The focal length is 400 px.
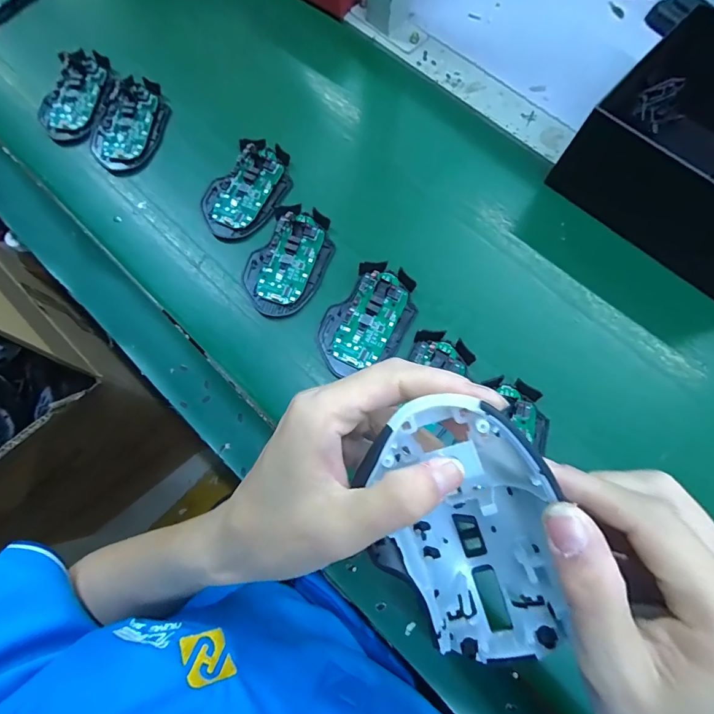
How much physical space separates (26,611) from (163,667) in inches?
3.67

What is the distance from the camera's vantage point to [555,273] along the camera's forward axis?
403 millimetres

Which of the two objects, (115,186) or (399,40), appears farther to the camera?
(399,40)

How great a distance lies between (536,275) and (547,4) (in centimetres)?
38.5

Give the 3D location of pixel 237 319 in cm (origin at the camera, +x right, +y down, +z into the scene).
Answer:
(-11.8, -3.6, 38.3)

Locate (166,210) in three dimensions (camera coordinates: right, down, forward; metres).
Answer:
(-0.204, -0.155, 0.419)

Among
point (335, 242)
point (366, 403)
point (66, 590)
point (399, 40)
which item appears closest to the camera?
point (366, 403)

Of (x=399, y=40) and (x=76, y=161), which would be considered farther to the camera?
(x=399, y=40)

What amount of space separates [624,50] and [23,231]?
28.04 inches

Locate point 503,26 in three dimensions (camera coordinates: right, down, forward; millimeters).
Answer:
(177, -406, 519)

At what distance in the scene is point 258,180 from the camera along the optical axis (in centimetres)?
41.8

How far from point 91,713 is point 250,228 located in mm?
377

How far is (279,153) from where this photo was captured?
427 millimetres

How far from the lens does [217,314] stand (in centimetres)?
38.4

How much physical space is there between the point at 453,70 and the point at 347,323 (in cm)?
34.4

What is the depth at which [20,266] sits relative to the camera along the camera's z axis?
23.98 inches

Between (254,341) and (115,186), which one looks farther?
(115,186)

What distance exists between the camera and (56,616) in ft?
0.704

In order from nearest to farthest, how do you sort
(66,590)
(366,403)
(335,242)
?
(366,403), (66,590), (335,242)

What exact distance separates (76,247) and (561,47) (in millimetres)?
603

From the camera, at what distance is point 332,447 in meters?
0.156

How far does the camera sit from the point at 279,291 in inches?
15.12

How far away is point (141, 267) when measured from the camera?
0.403 meters
